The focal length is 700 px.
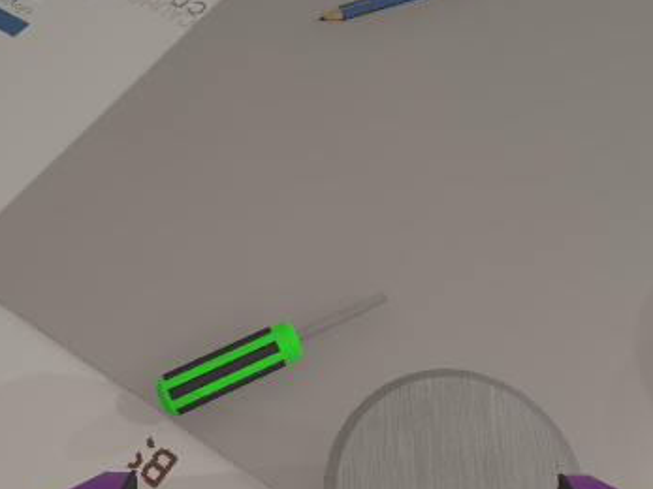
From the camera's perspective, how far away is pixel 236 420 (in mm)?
320

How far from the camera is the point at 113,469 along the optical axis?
1.032 ft

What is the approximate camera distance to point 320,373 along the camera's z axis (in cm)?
32.9

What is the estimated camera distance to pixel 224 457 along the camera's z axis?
314mm

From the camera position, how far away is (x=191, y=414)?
322 mm

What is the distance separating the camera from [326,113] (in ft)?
1.343

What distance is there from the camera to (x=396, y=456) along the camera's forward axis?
0.199 metres

